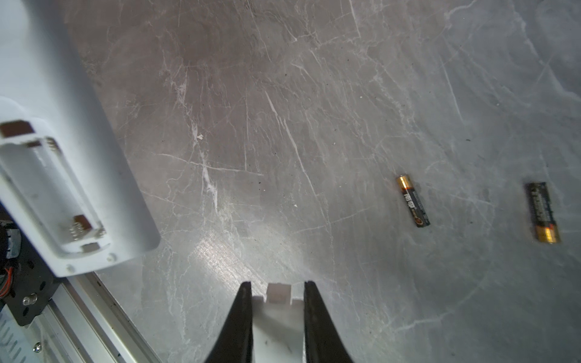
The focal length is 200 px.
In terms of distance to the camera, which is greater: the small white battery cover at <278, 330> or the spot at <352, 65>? spot at <352, 65>
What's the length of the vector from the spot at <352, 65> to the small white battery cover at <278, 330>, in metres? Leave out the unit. 0.23
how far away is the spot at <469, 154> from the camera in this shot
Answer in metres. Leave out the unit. 0.18
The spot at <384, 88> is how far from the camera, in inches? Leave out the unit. 8
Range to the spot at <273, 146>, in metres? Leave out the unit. 0.22
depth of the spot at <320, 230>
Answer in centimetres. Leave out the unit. 19
